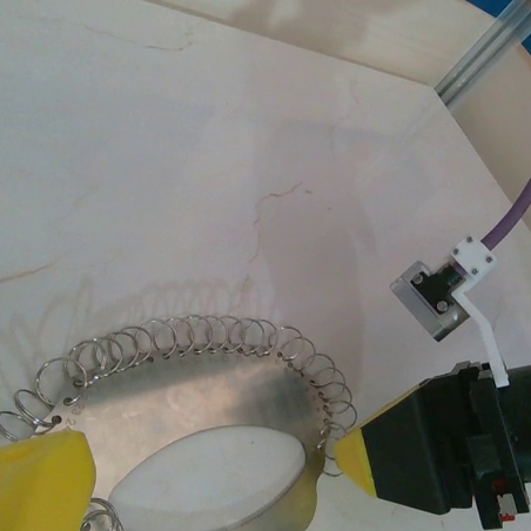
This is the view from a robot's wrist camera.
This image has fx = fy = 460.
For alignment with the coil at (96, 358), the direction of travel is left.
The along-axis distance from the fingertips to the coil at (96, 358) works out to five inches.
